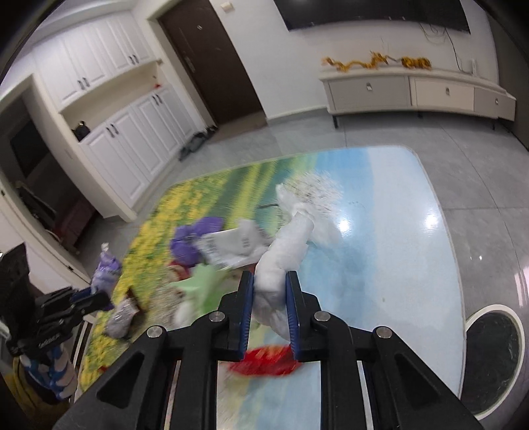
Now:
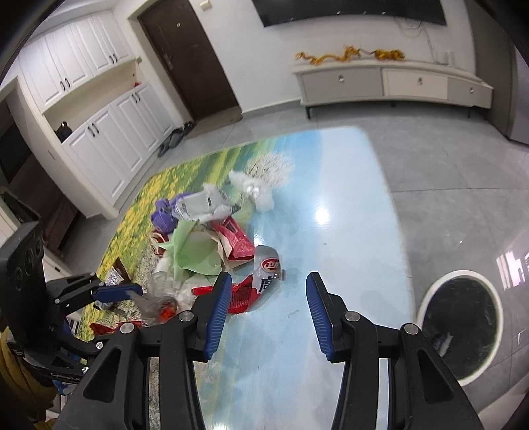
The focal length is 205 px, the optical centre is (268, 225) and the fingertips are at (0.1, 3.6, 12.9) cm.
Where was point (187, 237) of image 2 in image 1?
[217, 285]
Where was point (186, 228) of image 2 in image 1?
[215, 275]
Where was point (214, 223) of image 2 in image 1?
[251, 265]
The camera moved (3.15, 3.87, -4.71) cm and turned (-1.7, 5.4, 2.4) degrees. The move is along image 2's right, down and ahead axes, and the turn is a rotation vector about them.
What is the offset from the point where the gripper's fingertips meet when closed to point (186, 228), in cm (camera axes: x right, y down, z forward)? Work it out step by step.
Same point in image 1: (215, 275)
Lens distortion: small
Without the rotation = (215, 275) rotated by (1.7, -5.4, -2.4) degrees = (196, 273)
Shift in y = 273 - 228 = 45 px
Pixels from centre = 273 - 225 = 48 px
Depth = (focal length * move down - pixels from centre * move ahead) / shift = (205 * 3.87 - 48 * (-4.71)) / 45 = (793.35 - (-226.08)) / 45 = 1019.43 / 45 = 22.7 cm
Right of the camera ~ -9.7 cm
Down from the camera ~ 0.4 cm
Offset = (right, down, depth) - fingertips = (-9.7, 0.4, 22.7) - (0.1, 3.6, 12.9) = (-9.8, -3.2, 9.8) cm
Between the fingers? no
